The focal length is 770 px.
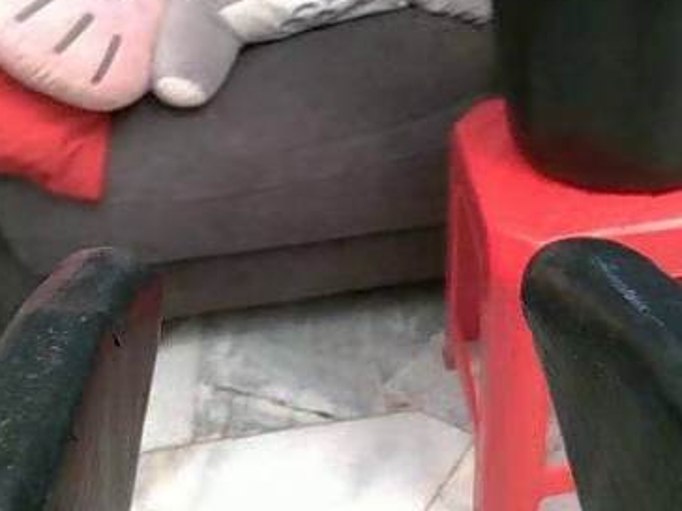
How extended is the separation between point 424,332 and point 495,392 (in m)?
0.402

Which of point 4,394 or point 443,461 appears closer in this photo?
point 4,394

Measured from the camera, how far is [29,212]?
0.957 metres

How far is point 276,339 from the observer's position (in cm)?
119.5

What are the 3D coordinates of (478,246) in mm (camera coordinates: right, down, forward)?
(131, -10, 738)

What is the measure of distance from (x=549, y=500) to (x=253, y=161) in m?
0.538

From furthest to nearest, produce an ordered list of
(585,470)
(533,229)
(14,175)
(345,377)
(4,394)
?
1. (345,377)
2. (14,175)
3. (533,229)
4. (585,470)
5. (4,394)

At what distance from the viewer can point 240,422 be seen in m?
1.082

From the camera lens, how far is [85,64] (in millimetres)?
840

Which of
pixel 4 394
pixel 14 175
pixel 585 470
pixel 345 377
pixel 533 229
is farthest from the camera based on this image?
pixel 345 377

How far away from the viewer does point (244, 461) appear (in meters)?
1.026

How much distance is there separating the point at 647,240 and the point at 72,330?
63.2 cm

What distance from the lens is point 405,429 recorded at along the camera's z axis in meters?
1.025

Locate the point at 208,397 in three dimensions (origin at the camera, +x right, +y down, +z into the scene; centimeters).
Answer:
(-19.7, 21.1, 112.6)

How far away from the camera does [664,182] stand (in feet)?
2.125

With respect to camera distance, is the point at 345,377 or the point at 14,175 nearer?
the point at 14,175

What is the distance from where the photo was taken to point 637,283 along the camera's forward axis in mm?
87

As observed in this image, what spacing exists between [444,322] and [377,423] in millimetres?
207

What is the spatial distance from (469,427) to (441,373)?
0.100m

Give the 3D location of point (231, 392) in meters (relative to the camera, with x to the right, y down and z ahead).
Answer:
(-0.164, 0.203, 1.128)

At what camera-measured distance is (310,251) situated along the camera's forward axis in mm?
1045

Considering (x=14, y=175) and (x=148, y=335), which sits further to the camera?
(x=14, y=175)

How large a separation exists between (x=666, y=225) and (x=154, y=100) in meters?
0.616
